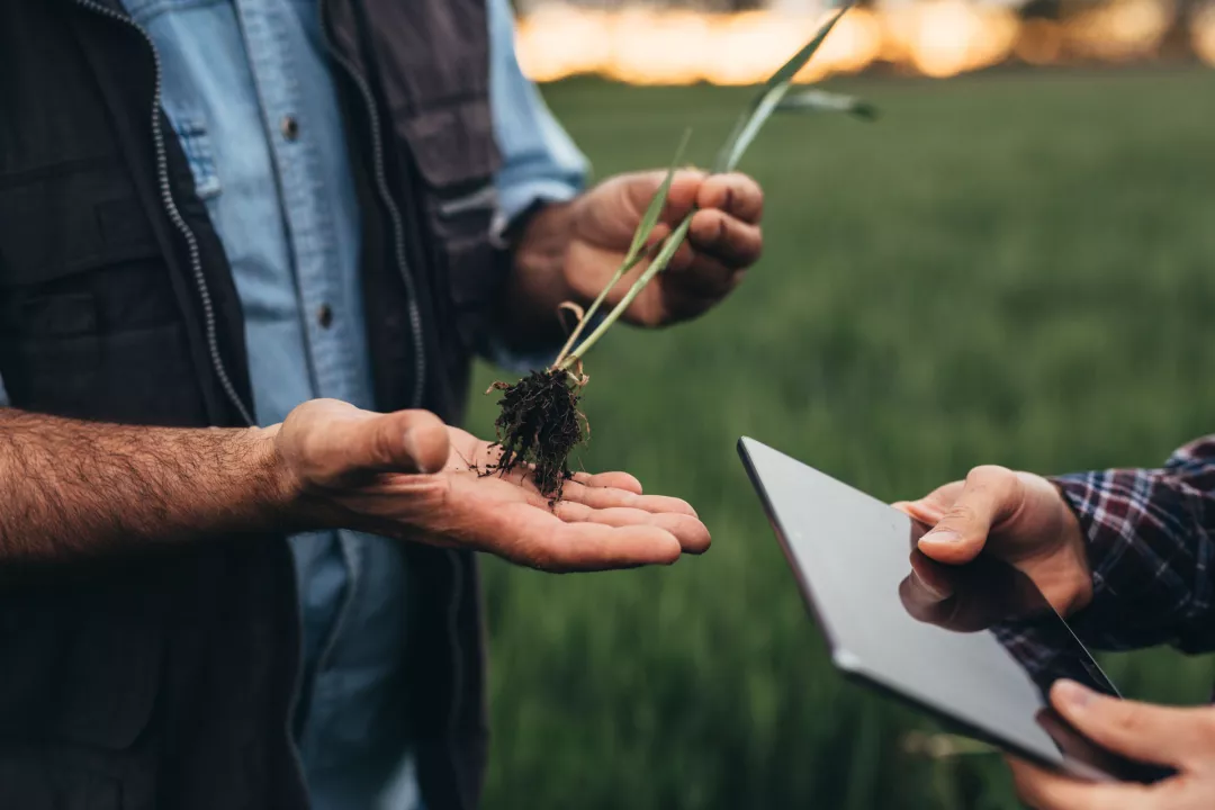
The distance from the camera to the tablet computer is 0.525 m.
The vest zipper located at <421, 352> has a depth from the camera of 0.725 m.
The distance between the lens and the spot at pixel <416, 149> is 0.735 m.
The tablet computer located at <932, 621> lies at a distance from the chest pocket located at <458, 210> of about 0.362 m.
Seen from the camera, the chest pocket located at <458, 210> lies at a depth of 0.776 m.
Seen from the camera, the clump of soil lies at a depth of 0.676 m.
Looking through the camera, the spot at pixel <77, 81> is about 0.612 m away.
